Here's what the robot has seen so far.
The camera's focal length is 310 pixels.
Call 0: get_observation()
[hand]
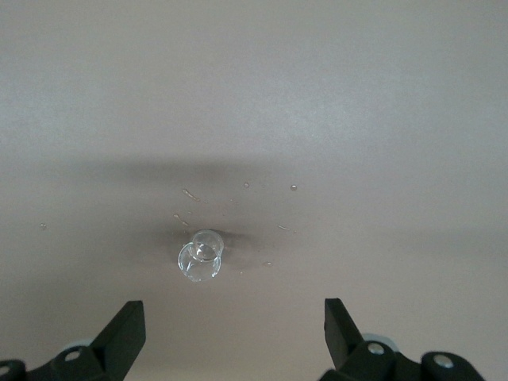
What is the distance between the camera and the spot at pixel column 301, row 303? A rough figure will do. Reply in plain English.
Approximately 44 cm.
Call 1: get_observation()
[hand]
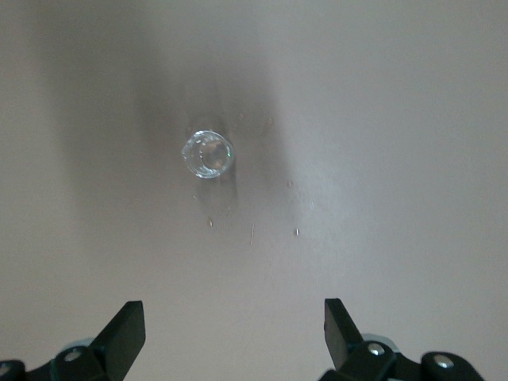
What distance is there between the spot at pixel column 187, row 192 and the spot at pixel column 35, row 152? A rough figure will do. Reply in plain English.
It's about 21 cm.
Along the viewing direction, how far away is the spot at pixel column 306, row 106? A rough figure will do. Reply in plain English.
Estimated at 37 cm.
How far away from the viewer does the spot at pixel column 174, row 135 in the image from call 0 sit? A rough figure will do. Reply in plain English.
Depth: 40 cm.
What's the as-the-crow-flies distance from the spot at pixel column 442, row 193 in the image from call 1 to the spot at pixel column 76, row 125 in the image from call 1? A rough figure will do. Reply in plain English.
My estimate is 47 cm.
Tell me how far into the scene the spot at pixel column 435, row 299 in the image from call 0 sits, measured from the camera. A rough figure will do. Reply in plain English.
Maybe 44 cm.
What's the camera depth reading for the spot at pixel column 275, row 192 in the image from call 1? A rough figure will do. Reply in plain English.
It's roughly 39 cm from the lens.
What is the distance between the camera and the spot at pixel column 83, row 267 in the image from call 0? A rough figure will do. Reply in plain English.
The spot at pixel column 83, row 267 in the image from call 0 sits about 42 cm away.
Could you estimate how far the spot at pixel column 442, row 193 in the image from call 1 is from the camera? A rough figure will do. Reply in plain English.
37 cm from the camera.
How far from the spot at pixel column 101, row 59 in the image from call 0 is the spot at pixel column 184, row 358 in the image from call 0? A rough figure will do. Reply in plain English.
About 43 cm, straight-line.
